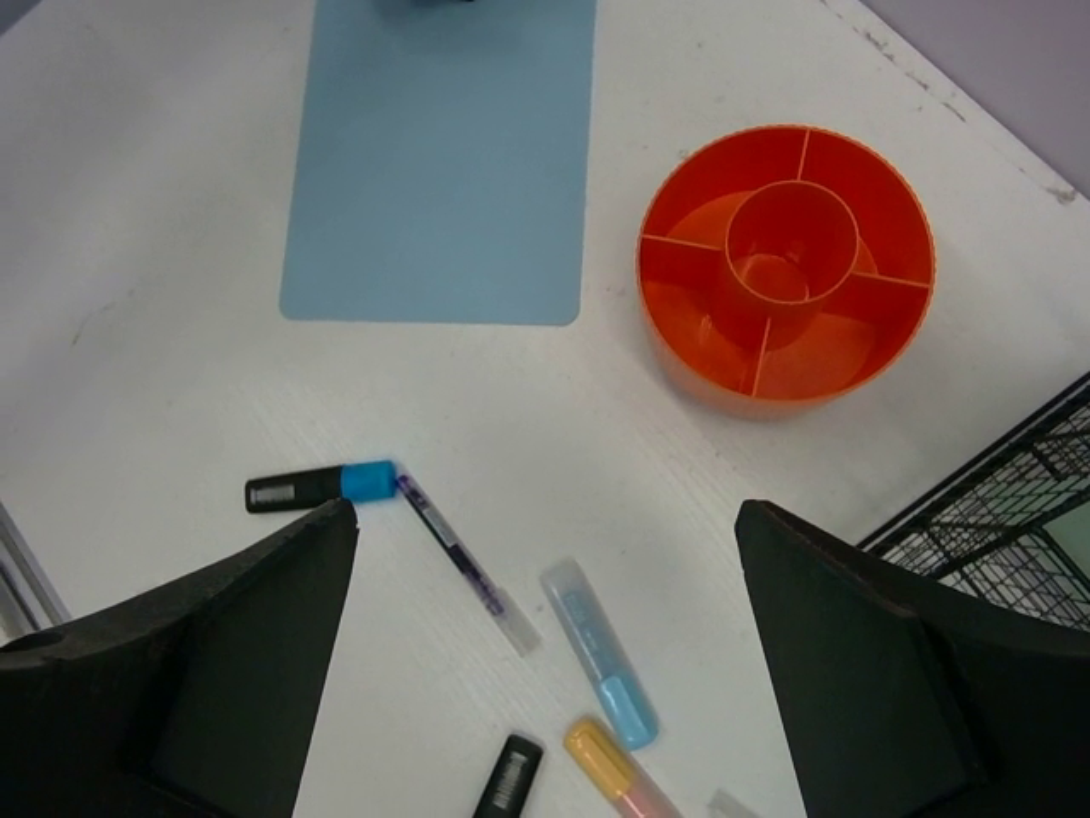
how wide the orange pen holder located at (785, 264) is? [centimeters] Somewhere near 15.5 cm.
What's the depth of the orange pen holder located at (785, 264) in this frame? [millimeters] It's about 403 mm away.
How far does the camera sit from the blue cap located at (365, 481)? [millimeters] Close to 437 mm.
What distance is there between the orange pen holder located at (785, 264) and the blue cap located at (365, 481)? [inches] About 11.7 in apart.
